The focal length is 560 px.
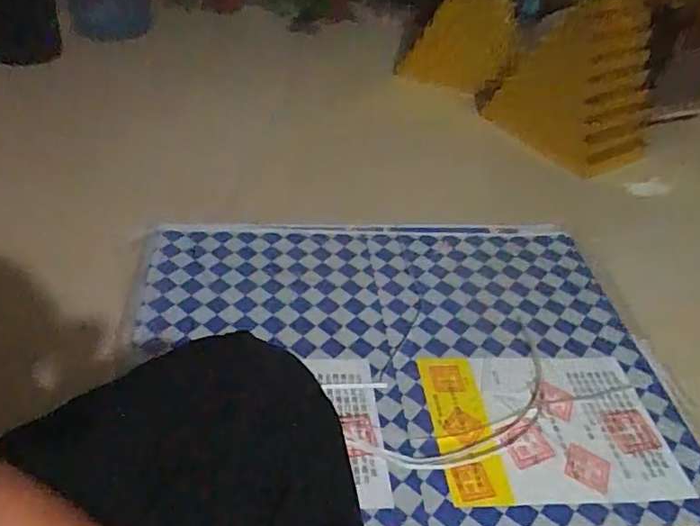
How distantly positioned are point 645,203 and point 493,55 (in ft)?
1.87

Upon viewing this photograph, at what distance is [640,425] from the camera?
94.2 cm

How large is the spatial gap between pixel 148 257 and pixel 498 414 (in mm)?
719

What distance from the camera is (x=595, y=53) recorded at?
1441 mm

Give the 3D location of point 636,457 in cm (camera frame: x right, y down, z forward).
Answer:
(43.7, 30.1, 89.3)

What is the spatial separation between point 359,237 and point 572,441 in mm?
567

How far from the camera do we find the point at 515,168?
1623 millimetres

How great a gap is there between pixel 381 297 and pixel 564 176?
0.80m

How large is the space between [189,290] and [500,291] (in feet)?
2.01

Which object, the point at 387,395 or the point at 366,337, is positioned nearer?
the point at 387,395

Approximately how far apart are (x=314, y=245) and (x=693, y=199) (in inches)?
41.41

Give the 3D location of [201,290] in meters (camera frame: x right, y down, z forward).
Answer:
(-0.282, 0.053, 1.036)

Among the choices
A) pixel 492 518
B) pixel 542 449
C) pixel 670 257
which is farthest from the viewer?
pixel 670 257

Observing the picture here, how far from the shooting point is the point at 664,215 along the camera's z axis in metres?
1.60

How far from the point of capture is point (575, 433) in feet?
2.98

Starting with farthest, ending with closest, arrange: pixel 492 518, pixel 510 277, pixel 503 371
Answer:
1. pixel 510 277
2. pixel 503 371
3. pixel 492 518

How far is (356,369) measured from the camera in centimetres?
94.8

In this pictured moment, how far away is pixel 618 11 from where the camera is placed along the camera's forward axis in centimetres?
135.4

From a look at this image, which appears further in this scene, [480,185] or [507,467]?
[480,185]

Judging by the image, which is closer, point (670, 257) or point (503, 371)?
point (503, 371)

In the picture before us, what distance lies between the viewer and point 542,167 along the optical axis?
161.1 cm

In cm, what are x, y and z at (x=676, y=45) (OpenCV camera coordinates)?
(78.7, -52.5, 148.3)

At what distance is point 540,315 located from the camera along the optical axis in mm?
1112
